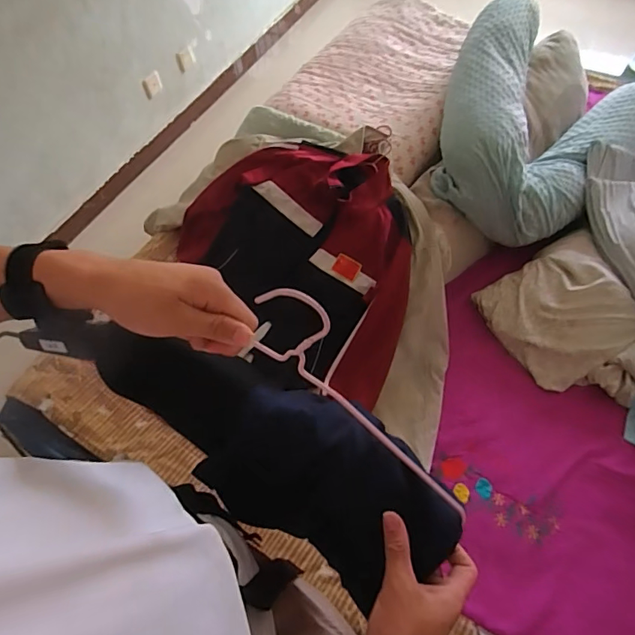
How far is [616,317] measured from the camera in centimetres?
103.2

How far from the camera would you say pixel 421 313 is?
110.7 cm

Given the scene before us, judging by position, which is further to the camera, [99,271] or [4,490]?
[99,271]

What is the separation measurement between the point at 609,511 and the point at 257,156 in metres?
1.103

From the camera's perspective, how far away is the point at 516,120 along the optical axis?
3.557 feet

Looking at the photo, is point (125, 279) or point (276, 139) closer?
point (125, 279)

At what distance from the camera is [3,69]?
4.994 ft

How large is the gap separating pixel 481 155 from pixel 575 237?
323 millimetres

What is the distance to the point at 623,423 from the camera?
1.016m

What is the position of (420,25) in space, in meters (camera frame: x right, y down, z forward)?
(0.358, -1.018, 1.575)

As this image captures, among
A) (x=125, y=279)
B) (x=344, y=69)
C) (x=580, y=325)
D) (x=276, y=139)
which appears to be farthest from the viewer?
(x=344, y=69)

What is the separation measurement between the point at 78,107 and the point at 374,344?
5.161 ft

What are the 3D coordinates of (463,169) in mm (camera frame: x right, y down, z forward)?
(352, -360, 1105)

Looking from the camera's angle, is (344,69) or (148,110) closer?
(344,69)

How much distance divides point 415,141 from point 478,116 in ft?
0.696

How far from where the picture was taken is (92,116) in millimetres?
1836

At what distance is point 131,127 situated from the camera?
2.004m

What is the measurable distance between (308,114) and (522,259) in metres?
0.746

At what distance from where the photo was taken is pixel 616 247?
3.579 ft

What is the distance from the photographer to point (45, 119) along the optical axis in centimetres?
170.1

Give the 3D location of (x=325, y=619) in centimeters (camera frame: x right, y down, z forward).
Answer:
(1.1, 40.6, 62.9)

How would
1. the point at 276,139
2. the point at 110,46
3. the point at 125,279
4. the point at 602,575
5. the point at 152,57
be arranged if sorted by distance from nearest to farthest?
the point at 125,279 → the point at 602,575 → the point at 276,139 → the point at 110,46 → the point at 152,57

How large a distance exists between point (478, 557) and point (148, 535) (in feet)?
2.542
